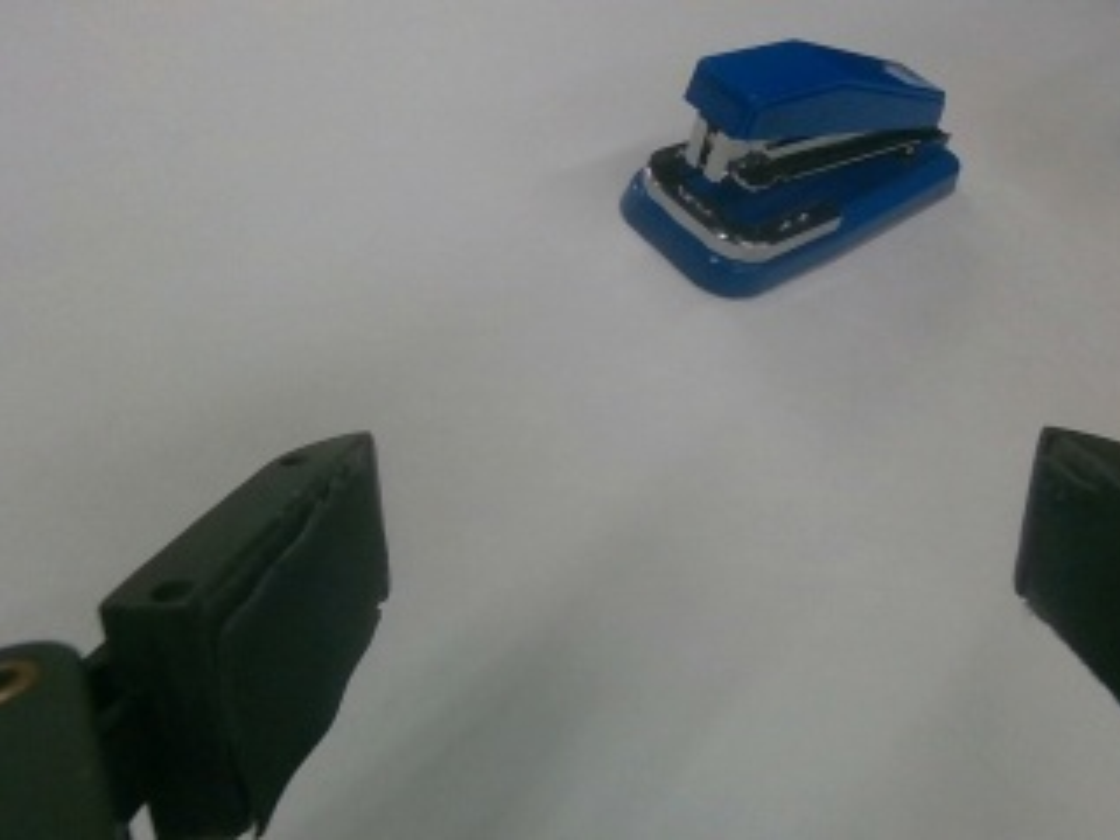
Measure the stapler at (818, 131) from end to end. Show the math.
True size ≈ 10.7 cm
Opposite edges: (636, 223), (921, 80)
Size in the image = √((921 - 636)² + (223 - 80)²) = 319 px
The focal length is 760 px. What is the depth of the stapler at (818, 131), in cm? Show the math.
Distance = focal length · true size / size in the image = 760 · 10.7 / 319 = 25.5 cm
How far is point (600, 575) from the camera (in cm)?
16.6
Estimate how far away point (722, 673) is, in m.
0.157
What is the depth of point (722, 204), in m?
0.229
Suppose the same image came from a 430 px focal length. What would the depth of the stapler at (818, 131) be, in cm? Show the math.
Distance = focal length · true size / size in the image = 430 · 10.7 / 319 = 14.4 cm
